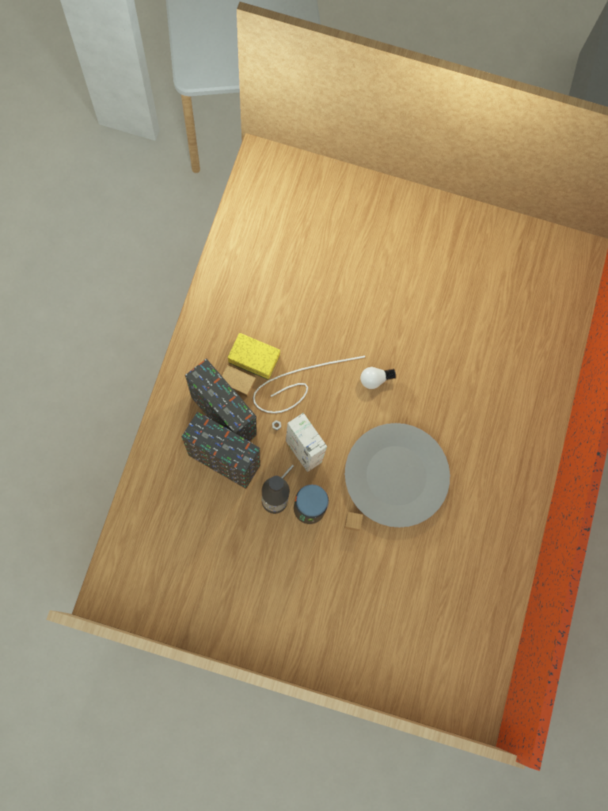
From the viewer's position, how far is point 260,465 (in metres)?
2.036

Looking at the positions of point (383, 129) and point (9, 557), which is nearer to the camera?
point (383, 129)

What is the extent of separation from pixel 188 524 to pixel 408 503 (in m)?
0.501

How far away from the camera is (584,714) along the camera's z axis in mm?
2560

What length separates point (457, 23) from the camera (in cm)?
315.3

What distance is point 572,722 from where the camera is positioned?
2552mm

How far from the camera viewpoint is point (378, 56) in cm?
184.4

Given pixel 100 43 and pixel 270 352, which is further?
pixel 100 43

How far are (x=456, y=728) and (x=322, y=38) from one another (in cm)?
148.6

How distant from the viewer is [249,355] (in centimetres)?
207.8

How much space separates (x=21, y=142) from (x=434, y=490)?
1871mm

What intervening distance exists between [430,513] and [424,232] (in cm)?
70.7

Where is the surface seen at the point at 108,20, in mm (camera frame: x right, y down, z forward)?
(-533, -1050, 2430)

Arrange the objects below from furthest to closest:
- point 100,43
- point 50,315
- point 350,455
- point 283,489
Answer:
point 50,315 > point 100,43 > point 350,455 > point 283,489

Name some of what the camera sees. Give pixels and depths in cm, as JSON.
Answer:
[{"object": "bulb", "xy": [376, 377], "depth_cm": 206.5}]

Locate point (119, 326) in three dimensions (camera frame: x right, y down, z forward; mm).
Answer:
(-580, -248, 2801)

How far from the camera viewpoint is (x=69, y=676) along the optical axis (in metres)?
2.522

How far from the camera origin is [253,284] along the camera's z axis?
7.100 feet
